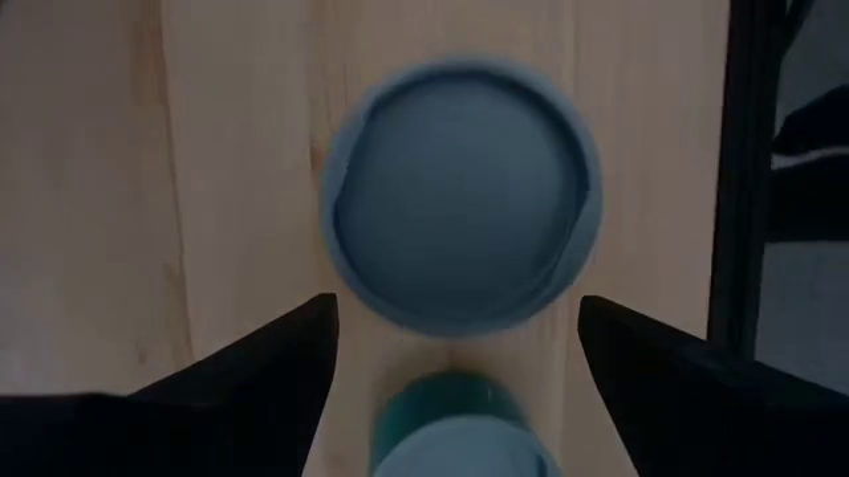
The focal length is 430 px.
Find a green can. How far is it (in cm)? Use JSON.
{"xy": [453, 431], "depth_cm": 13.1}
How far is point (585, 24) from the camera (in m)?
0.149
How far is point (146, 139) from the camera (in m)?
0.140
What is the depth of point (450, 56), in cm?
14.4
